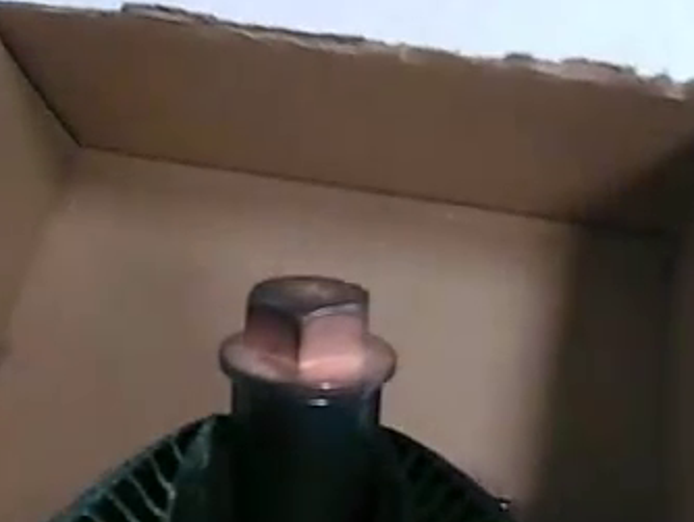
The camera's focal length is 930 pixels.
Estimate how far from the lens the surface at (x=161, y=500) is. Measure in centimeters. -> Approx. 11.4cm
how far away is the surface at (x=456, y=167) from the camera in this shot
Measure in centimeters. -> Approx. 19.8cm
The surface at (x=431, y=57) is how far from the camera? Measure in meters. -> Approx. 0.172m
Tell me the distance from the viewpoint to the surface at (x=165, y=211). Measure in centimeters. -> Approx. 22.1cm
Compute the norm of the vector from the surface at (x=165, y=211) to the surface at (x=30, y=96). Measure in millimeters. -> Approx. 38mm
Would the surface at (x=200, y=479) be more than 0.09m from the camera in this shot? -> Yes
